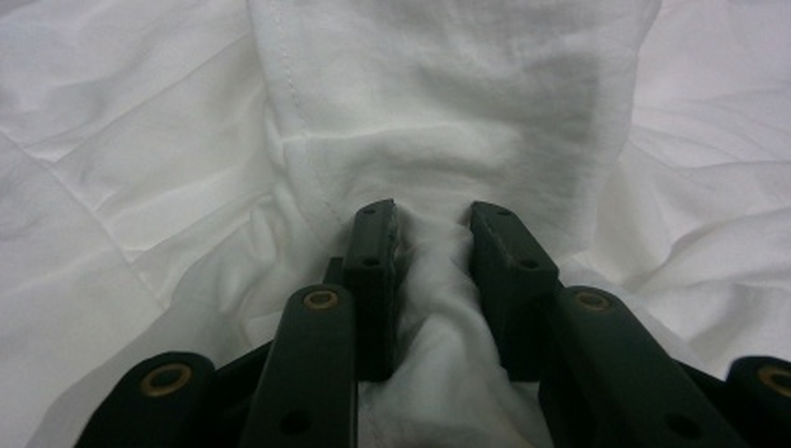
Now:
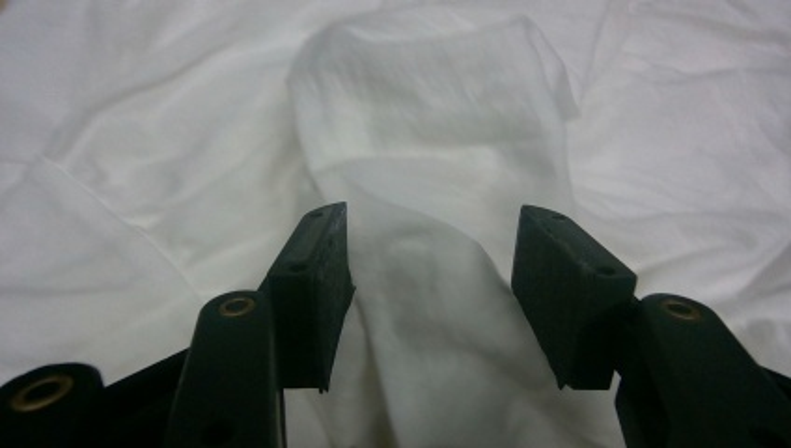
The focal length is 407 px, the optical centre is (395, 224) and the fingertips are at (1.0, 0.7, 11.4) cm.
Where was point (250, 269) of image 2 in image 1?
[192, 218]
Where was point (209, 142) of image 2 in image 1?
[146, 56]
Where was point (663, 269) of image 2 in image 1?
[737, 231]
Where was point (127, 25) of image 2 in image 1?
out of view
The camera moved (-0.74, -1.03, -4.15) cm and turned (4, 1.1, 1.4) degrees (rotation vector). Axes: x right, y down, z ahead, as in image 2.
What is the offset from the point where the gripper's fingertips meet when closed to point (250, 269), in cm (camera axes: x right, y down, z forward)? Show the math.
In image 1: (192, 218)
Lens distortion: small
Without the rotation = (192, 218) rotated by (-4, -1.1, -1.4) degrees = (182, 252)
Shift in x = 182 − 250 = -68 px
Pixels from centre = 182 − 395 = -213 px
Depth = (focal length × move right − pixels from centre × move ahead) / shift = (407 × (-0.74) − (-213) × (-4.15)) / (-68) = (-301.18 − 883.95) / (-68) = -1185.13 / (-68) = 17.4 cm
Right of the camera = (x − centre x) × depth / focal length = (250 − 395) × 17.4 / 407 = -6.2 cm
Down from the camera = (y − centre y) × depth / focal length = (269 − 224) × 17.4 / 407 = 1.9 cm
From the fingertips = (right, down, depth) − fingertips = (-6.2, 1.9, 17.4) − (1.0, 0.7, 11.4) = (-7.2, 1.2, 6.0) cm
Is that point where the fingertips would close? no
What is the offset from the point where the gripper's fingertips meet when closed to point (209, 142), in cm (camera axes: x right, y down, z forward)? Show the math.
In image 1: (146, 56)
Lens distortion: small
Without the rotation = (146, 56) rotated by (-4, -1.1, -1.4) degrees = (138, 93)
Shift in x = 138 − 209 = -71 px
Pixels from centre = 138 − 395 = -257 px
Depth = (focal length × move right − pixels from centre × move ahead) / shift = (407 × (-0.74) − (-257) × (-4.15)) / (-71) = (-301.18 − 1066.55) / (-71) = -1367.73 / (-71) = 19.3 cm
Right of the camera = (x − centre x) × depth / focal length = (209 − 395) × 19.3 / 407 = -8.8 cm
Down from the camera = (y − centre y) × depth / focal length = (142 − 224) × 19.3 / 407 = -3.9 cm
From the fingertips = (right, down, depth) − fingertips = (-8.8, -3.9, 19.3) − (1.0, 0.7, 11.4) = (-9.8, -4.6, 7.9) cm
Is that point where the fingertips would close? no
